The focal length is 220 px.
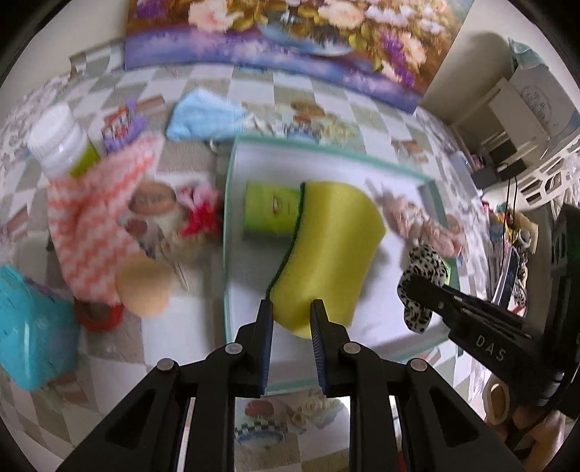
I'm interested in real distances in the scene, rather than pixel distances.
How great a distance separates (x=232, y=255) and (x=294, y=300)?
9.4cm

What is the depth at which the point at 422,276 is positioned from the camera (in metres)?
0.159

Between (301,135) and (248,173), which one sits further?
(301,135)

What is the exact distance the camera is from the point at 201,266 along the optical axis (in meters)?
0.183

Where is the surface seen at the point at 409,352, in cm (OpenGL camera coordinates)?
(14.4, -12.2, -21.7)

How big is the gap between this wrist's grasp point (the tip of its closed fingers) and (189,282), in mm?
97

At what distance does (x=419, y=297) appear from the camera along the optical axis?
5.77 inches

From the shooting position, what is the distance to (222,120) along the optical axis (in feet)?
0.659

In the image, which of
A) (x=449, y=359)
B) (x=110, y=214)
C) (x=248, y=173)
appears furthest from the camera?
(x=449, y=359)

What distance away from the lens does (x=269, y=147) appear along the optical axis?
217 millimetres

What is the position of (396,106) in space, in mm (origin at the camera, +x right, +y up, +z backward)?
(226, 301, -359)

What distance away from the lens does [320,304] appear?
10.7cm

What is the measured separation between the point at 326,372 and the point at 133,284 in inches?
5.65

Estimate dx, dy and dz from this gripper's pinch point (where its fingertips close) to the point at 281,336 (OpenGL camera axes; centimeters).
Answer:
(-0.7, -4.2, -5.4)

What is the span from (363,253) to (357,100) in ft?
1.091

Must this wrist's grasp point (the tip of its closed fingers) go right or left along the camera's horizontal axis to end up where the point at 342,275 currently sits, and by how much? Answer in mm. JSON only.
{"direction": "right", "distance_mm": 32}

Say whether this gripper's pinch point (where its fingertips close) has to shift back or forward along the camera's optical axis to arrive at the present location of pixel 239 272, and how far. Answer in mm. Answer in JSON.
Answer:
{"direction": "forward", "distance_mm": 58}

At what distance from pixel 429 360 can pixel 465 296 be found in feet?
0.490

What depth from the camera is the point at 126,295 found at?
0.129m

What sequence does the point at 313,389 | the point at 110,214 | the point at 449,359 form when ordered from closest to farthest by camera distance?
the point at 110,214, the point at 313,389, the point at 449,359

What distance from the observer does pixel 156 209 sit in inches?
7.17

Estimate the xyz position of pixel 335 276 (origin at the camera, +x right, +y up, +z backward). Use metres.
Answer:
(0.027, -0.016, -0.124)

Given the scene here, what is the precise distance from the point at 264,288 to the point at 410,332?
0.603 ft

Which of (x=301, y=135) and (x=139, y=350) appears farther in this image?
(x=301, y=135)

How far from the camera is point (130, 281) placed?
133mm

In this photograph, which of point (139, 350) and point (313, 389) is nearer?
point (139, 350)

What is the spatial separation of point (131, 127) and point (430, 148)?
503 millimetres
